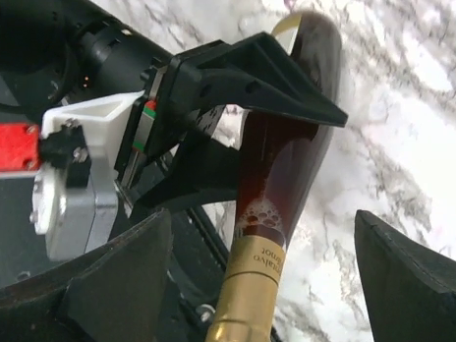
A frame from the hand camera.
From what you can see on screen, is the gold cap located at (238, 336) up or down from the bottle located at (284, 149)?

Down

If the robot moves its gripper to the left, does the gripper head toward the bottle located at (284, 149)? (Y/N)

N

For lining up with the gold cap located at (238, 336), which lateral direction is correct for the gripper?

Left

